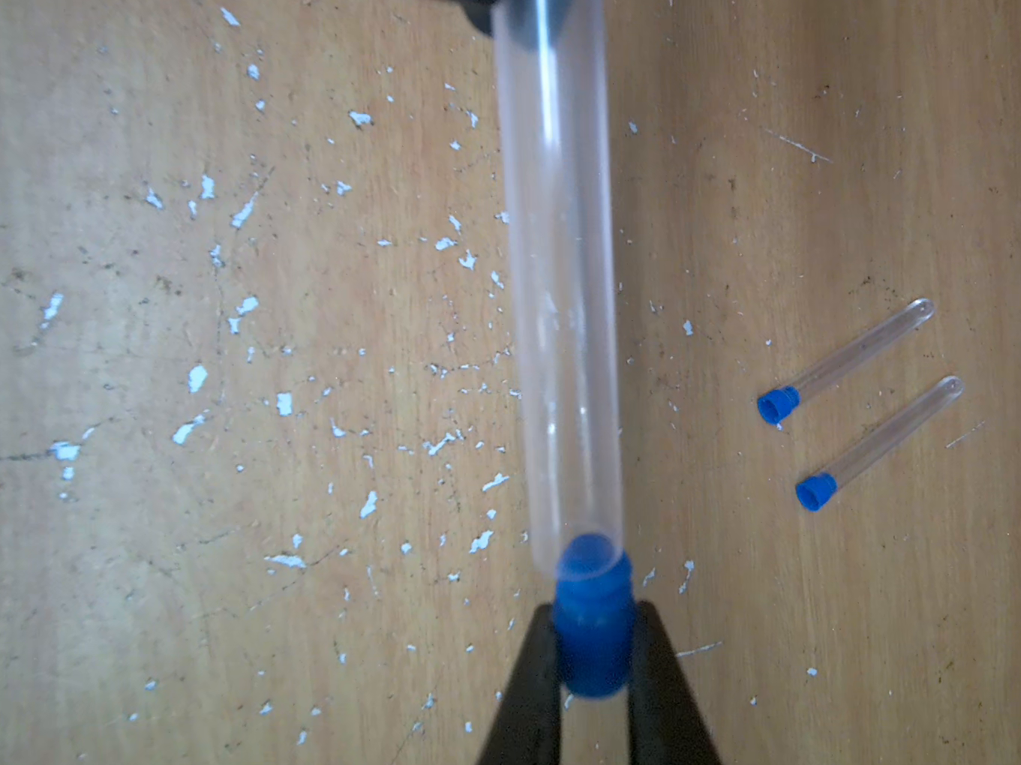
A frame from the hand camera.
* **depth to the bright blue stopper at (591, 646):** 83 mm.
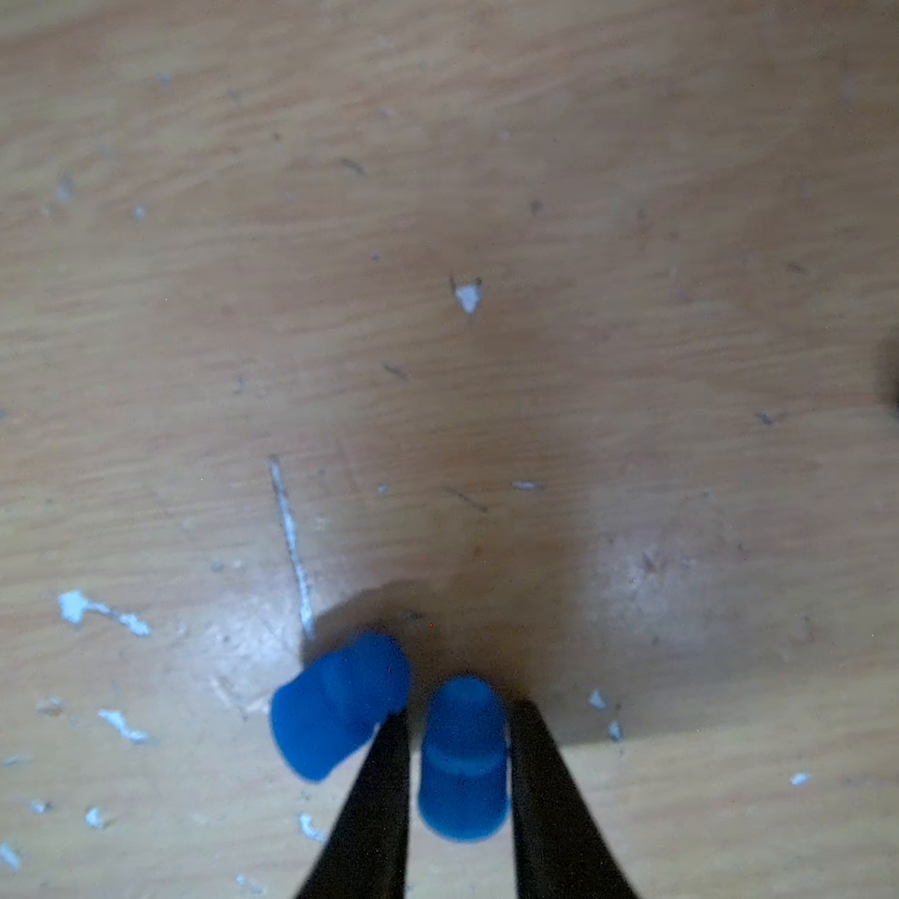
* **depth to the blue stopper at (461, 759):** 80 mm.
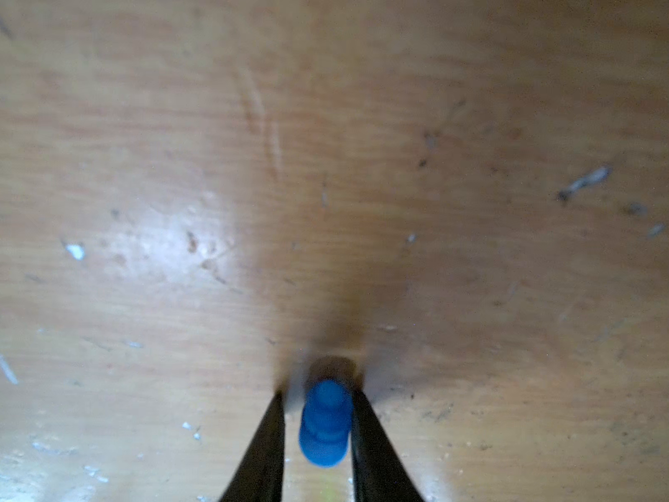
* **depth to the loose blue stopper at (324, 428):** 75 mm.
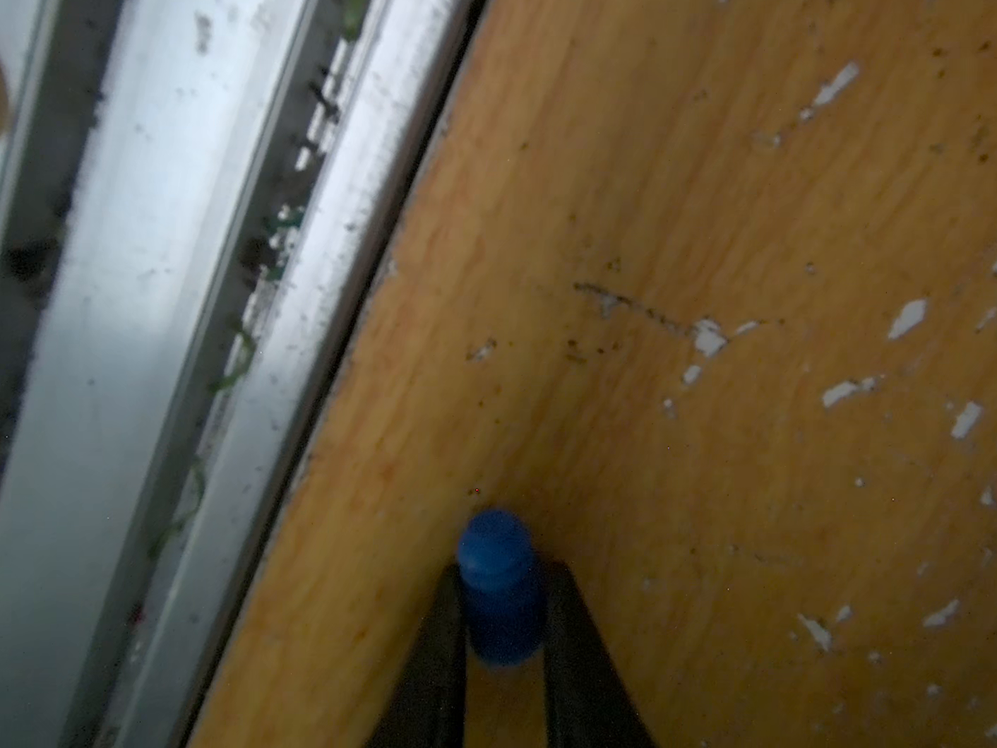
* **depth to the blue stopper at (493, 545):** 87 mm.
